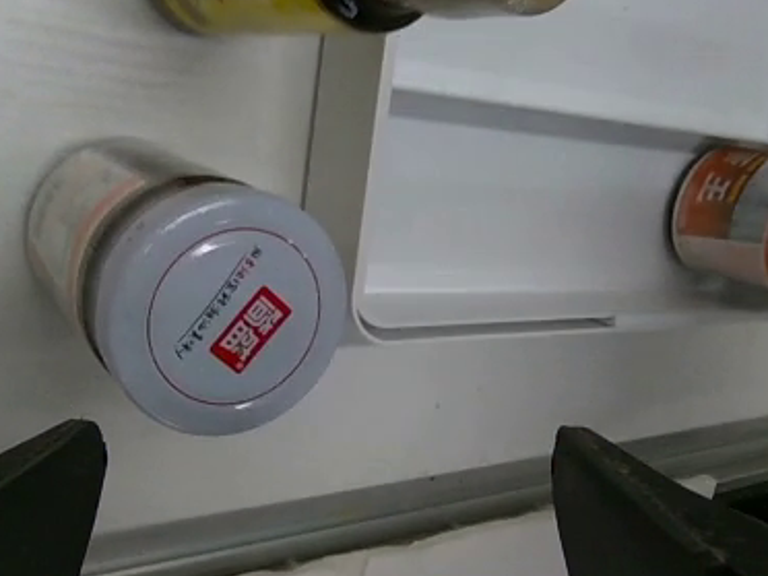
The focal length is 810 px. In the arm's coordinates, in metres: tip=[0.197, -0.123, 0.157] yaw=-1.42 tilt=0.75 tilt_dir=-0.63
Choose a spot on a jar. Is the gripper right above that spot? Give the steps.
Jar: at (213, 312)
Going straight down, the gripper lands at: (209, 353)
Offset right in the picture: about 0.002 m
Offset up in the picture: about 0.010 m
Picture right, in the arm's axes = (cos(yaw), sin(yaw)) = (cos(-1.42), sin(-1.42)) = (0.150, -0.989)
Picture up, in the arm's axes = (-sin(yaw), cos(yaw)) = (0.989, 0.150)
Move = offset right * picture right + offset up * picture up = 0.002 * (0.150, -0.989) + 0.010 * (0.989, 0.150) = (0.010, 0.000) m
Goal = tip + move = (0.197, -0.123) + (0.010, 0.000) = (0.207, -0.123) m
Distance to move = sqrt(0.010^2 + 0.000^2) = 0.010 m
Lined up (within 0.02 m)? 0.010 < 0.02, so yes
